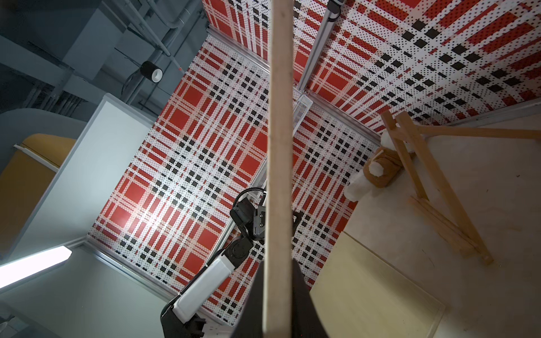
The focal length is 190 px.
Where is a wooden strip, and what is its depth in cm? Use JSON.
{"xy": [423, 153], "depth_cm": 32.0}
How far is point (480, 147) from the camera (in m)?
0.435
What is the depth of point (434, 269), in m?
0.388
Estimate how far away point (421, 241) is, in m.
0.445
